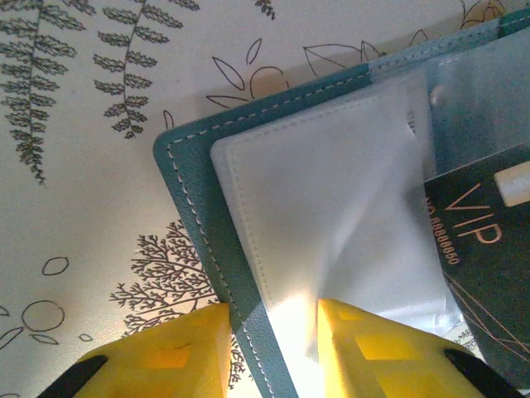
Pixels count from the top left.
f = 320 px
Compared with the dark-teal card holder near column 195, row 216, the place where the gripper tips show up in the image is lower.
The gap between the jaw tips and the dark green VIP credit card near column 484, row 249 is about 6.2 cm.
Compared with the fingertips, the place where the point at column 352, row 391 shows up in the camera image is lower.
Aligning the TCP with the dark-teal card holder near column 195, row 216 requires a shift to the left.
